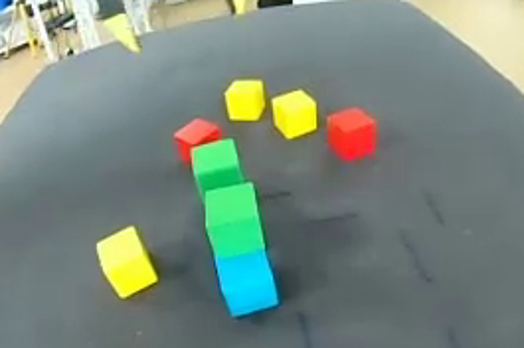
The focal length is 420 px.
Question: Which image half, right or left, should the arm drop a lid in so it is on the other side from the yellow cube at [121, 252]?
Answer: Right

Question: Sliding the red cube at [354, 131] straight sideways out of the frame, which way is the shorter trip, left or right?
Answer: Right

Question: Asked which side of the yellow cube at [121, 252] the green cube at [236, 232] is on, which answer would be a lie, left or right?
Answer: Left

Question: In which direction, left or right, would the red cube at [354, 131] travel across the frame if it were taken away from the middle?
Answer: Right

